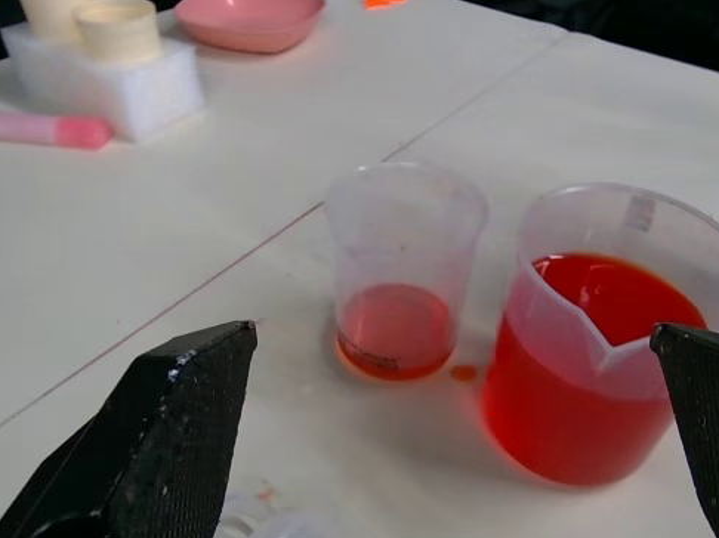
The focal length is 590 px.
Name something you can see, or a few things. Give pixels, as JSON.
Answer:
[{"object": "smaller cup", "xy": [397, 266]}]

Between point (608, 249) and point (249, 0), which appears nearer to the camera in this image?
point (608, 249)

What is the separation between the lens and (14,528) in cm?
5.6

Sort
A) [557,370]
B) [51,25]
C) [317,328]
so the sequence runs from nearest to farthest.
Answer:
[557,370] < [317,328] < [51,25]

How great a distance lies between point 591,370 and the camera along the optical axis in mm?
209

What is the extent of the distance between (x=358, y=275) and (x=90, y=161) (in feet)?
0.919

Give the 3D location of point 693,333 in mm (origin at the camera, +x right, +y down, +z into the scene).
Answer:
(52, 10, 87)

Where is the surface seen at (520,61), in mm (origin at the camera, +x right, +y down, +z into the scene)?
(175, -226, 640)

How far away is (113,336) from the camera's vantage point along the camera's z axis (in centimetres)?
32.3

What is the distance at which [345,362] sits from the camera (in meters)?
0.313

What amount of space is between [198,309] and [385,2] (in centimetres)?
56.9

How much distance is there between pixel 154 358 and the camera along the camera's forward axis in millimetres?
75

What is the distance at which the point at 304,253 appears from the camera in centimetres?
37.7

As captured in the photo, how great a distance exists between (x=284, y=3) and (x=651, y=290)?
56.8 centimetres

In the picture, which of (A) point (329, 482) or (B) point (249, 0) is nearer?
(A) point (329, 482)

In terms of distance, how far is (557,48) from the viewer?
677 millimetres

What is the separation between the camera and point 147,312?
0.337 metres

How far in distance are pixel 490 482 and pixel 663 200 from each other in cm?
14.8
